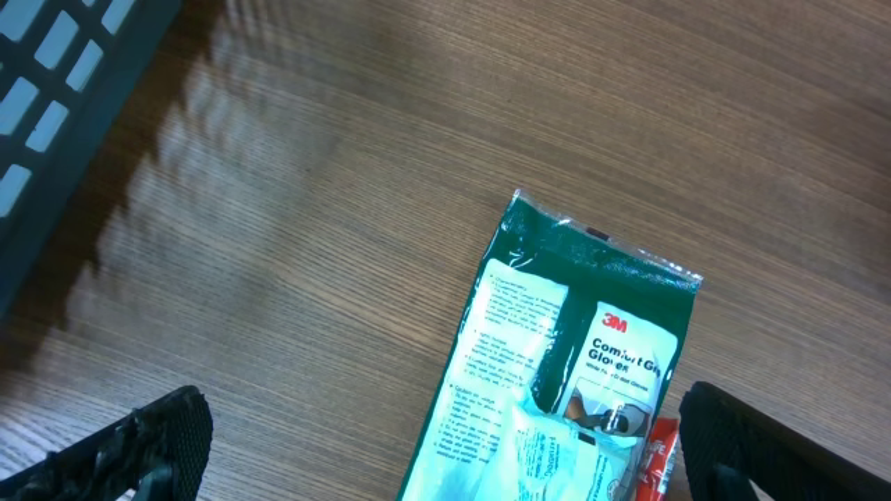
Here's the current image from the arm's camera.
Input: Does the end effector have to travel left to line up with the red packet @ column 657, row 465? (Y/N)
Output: N.
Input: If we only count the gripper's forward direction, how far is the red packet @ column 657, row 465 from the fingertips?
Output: 100 mm more.
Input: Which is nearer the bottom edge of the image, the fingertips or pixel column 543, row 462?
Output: Pixel column 543, row 462 is nearer the bottom of the image than the fingertips.
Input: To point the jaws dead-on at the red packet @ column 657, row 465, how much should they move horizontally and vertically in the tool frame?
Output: Move 117 mm right and 142 mm down.
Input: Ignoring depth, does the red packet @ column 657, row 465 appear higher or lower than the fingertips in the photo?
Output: The red packet @ column 657, row 465 is lower in the photo.
